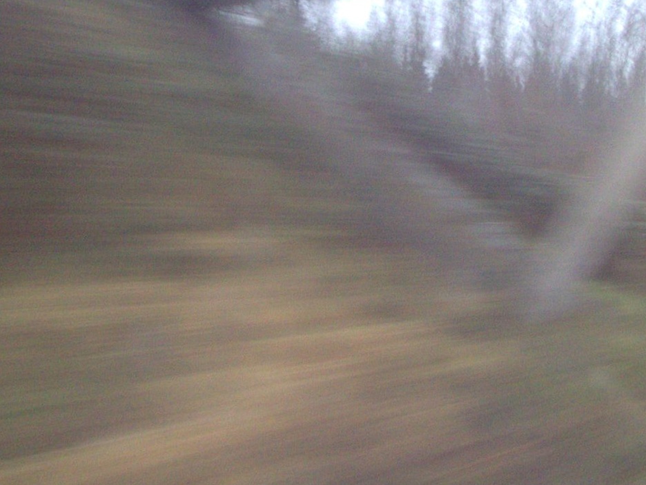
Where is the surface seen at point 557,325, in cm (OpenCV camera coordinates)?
(275, 93, 786)

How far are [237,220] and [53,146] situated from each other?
6.03 ft

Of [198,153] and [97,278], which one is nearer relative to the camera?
[97,278]

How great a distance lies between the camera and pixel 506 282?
8.89m

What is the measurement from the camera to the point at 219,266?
229 inches

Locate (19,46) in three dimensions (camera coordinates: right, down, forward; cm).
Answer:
(-271, -170, 633)

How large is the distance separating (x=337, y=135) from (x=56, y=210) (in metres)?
5.36

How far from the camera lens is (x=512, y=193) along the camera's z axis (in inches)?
523

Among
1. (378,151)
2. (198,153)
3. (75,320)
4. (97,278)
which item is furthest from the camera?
(378,151)

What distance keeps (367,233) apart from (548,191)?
7425 millimetres

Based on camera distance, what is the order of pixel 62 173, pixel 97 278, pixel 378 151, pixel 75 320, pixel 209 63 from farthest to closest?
pixel 378 151
pixel 209 63
pixel 62 173
pixel 97 278
pixel 75 320

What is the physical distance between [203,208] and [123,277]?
1087 millimetres

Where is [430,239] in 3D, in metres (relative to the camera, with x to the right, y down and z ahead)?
(1.20, -0.03, 7.59)

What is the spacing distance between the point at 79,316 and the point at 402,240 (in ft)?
12.2

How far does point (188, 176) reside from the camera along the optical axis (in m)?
6.16

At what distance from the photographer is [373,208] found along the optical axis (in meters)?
7.43

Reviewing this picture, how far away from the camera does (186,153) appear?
619cm

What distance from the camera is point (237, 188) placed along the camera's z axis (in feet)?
20.8

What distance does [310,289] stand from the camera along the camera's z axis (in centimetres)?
597

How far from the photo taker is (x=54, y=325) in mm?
4730

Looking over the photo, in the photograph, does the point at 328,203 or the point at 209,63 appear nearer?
the point at 328,203

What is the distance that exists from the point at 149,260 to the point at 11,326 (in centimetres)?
113

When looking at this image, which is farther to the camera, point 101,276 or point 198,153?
point 198,153
